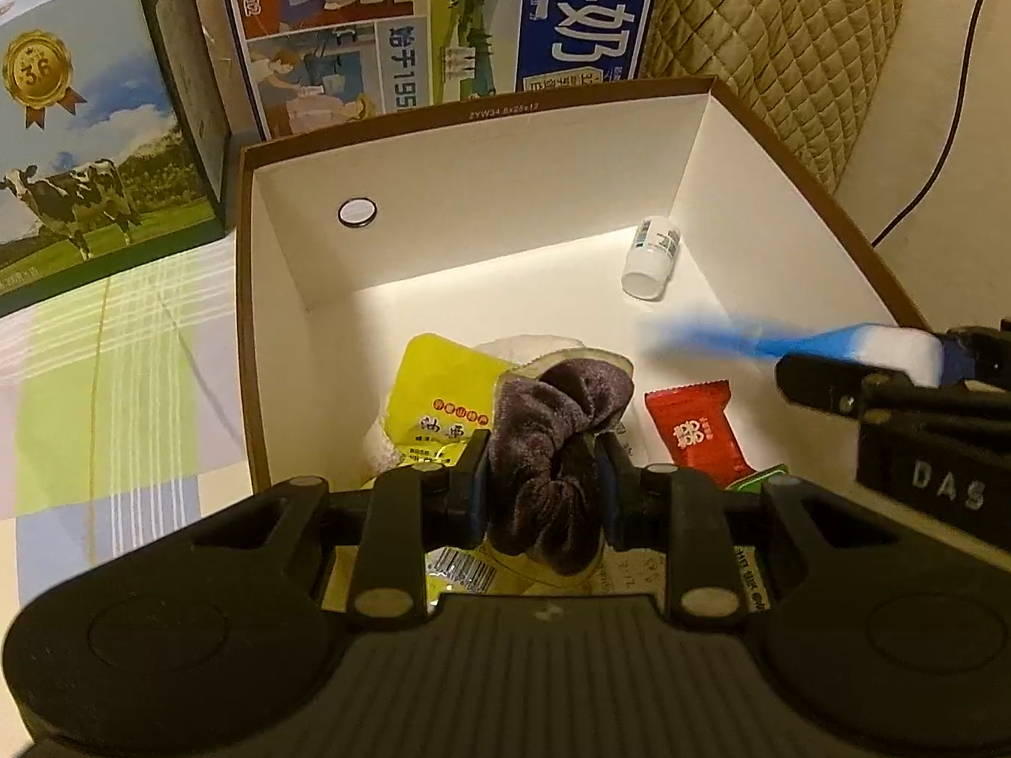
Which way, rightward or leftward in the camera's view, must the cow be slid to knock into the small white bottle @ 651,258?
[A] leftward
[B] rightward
[B] rightward
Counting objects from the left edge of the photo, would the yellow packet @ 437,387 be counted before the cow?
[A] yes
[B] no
[B] no
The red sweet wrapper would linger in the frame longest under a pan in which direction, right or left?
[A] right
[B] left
[A] right
